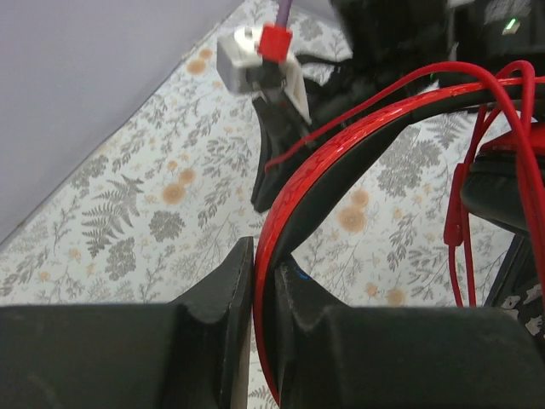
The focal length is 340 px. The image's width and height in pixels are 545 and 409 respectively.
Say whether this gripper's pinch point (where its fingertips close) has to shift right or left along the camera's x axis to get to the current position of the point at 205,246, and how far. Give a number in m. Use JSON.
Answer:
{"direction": "left", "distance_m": 0.099}

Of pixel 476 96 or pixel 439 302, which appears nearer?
pixel 476 96

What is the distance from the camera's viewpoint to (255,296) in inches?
4.32

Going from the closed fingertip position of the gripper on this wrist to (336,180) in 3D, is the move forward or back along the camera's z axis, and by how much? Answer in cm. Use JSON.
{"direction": "back", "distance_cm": 3.8}

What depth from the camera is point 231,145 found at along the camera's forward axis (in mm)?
627

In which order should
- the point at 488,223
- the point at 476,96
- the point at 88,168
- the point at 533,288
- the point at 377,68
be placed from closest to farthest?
the point at 476,96, the point at 377,68, the point at 533,288, the point at 488,223, the point at 88,168

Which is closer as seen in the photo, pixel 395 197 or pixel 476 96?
pixel 476 96

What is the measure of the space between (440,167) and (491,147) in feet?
1.701

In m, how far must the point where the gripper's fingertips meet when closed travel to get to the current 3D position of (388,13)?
0.178

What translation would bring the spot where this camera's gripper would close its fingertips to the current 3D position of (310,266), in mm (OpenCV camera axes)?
(73, 76, 388)

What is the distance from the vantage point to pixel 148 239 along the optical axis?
56.6 centimetres

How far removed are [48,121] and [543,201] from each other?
64.6 cm

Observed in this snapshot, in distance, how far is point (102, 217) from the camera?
58.4cm

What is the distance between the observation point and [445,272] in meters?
0.525

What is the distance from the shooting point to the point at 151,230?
0.572 metres

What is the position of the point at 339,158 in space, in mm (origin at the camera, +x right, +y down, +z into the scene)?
(24, -16, 107)

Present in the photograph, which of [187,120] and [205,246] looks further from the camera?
[187,120]

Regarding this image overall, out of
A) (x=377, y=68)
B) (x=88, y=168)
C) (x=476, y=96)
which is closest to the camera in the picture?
(x=476, y=96)

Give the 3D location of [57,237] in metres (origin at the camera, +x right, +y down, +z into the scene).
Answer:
(-0.362, 0.052, 0.574)

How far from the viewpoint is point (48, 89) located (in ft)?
1.706

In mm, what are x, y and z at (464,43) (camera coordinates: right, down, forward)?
(144, -118, 238)

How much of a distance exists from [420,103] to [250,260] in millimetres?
78

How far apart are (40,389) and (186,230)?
552 mm

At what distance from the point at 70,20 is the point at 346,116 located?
473mm

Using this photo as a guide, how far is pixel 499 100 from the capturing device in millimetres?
106

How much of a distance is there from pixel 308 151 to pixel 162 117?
0.481 m

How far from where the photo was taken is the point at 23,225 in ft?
1.944
